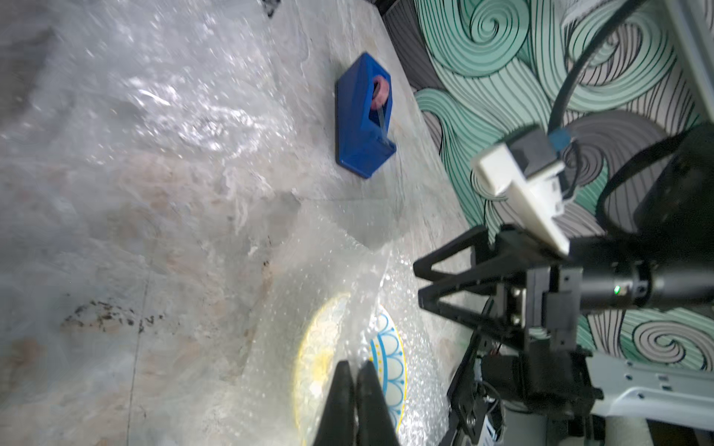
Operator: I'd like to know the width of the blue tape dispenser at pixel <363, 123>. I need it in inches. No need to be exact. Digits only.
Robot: 3
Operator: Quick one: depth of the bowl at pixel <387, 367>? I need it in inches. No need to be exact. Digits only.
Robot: 10
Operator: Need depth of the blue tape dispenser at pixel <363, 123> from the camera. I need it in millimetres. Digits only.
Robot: 328
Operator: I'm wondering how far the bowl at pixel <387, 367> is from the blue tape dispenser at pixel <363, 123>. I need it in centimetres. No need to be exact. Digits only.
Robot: 27
